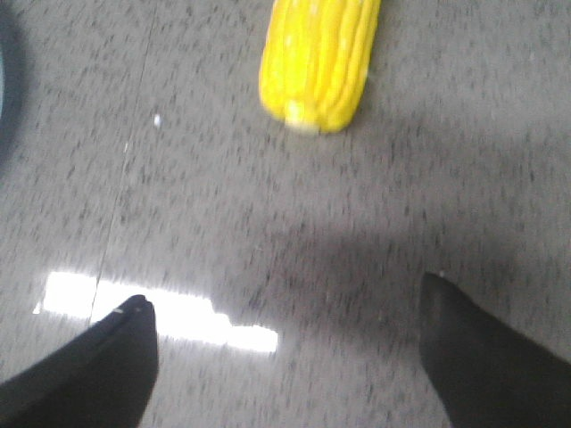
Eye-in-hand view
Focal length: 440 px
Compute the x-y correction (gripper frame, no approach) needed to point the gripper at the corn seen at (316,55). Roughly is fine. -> 1 cm right and 6 cm up
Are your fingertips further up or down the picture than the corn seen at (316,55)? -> down
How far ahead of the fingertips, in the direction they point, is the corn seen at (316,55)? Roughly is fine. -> approximately 11 cm
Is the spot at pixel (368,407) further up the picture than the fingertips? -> no
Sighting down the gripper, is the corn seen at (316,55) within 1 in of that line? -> no
